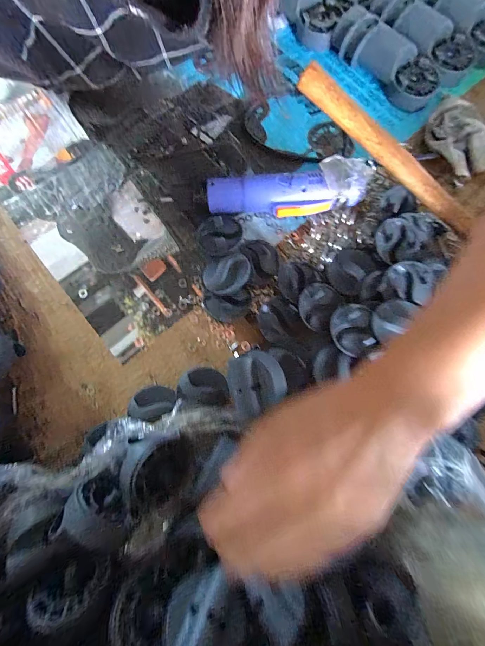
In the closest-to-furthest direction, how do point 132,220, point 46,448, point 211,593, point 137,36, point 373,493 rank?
point 373,493 < point 137,36 < point 211,593 < point 46,448 < point 132,220

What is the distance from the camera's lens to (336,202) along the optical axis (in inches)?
13.37

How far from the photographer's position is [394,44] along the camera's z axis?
1.250ft

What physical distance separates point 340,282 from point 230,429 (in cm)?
20.9

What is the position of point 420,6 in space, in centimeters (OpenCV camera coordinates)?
(24.6, -43.7, 39.1)

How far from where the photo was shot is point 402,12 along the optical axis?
1.276 ft

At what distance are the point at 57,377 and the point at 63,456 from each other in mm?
88

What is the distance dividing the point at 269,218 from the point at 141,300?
0.636 feet

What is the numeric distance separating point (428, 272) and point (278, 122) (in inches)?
11.28

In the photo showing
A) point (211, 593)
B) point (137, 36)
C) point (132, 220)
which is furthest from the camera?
point (132, 220)

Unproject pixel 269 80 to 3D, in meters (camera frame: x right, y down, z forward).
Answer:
(0.039, -0.354, 0.413)

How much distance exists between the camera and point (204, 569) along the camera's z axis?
24.7 cm

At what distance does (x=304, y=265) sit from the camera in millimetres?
350

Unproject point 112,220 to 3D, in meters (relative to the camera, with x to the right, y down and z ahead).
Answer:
(-0.168, -0.133, 0.367)

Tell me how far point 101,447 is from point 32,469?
0.07 m

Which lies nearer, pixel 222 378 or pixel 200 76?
pixel 222 378

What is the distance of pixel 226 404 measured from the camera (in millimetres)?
306

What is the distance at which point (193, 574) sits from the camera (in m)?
0.25

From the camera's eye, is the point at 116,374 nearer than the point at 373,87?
Yes

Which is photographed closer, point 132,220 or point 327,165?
point 327,165

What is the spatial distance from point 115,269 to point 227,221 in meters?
0.15

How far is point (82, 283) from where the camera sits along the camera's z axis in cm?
34.9

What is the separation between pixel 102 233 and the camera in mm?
363
